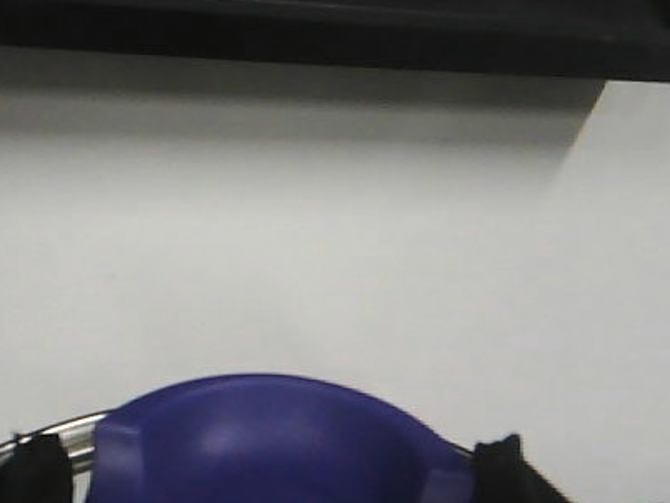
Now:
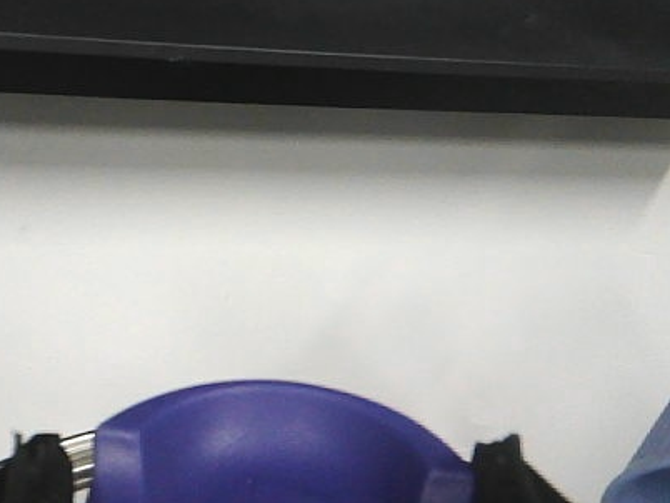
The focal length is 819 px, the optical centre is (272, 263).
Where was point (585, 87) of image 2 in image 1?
[483, 38]
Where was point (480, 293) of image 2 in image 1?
[386, 268]
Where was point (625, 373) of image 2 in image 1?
[538, 350]
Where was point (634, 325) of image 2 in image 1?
[545, 299]
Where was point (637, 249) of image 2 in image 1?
[547, 219]
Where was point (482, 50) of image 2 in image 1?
out of view
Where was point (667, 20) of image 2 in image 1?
out of view
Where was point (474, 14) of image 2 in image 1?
out of view
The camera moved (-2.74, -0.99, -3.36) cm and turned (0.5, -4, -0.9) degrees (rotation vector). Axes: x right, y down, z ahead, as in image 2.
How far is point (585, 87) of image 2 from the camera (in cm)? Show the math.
In image 1: (483, 38)
Lens distortion: small
Corrected for the turn = (483, 38) rotated by (-0.5, 4, 0.9) degrees = (548, 45)
Shift in y = 45 - 87 = -42 px
Pixels from centre = 45 - 263 = -218 px
Depth = (focal length * move down - pixels from centre * move ahead) / shift = (819 * (-0.99) - (-218) * (-3.36)) / (-42) = (-810.81 - 732.48) / (-42) = -1543.29 / (-42) = 36.7 cm
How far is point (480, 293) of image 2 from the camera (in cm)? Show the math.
In image 1: (386, 268)
Lens distortion: small
Corrected for the turn = (386, 268) rotated by (-0.5, 4, 0.9) degrees = (445, 278)
Shift in x = 445 - 480 = -35 px
Pixels from centre = 445 - 272 = 173 px
Depth = (focal length * move right - pixels from centre * move ahead) / shift = (819 * (-2.74) - 173 * (-3.36)) / (-35) = (-2244.06 - (-581.28)) / (-35) = -1662.78 / (-35) = 47.5 cm
